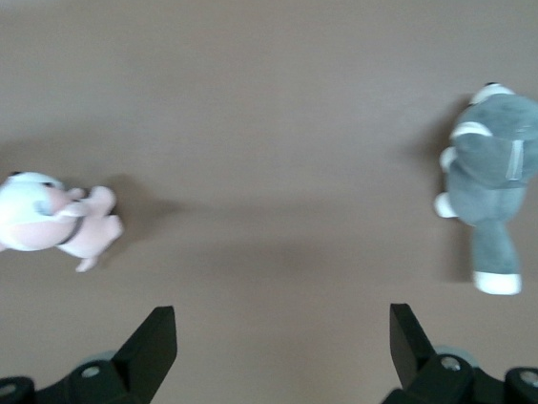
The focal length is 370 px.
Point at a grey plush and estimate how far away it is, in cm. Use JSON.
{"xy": [506, 137], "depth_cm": 42.0}
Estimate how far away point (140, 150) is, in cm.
64.1
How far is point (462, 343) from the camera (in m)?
0.592
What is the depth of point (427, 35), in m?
0.563
